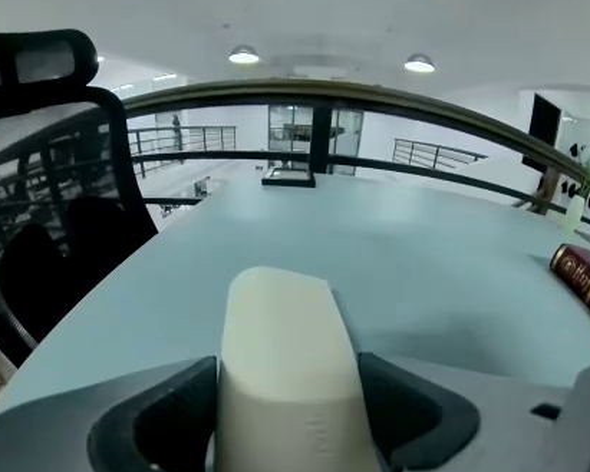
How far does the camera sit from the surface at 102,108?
0.359 m.
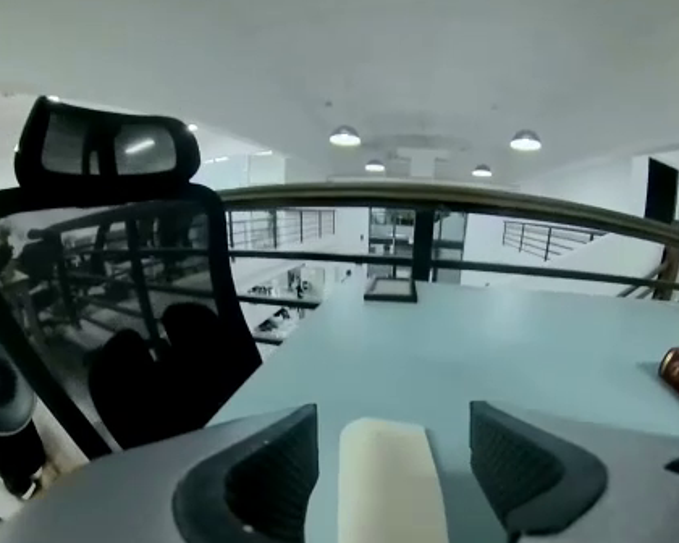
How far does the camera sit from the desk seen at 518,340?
0.303 m.
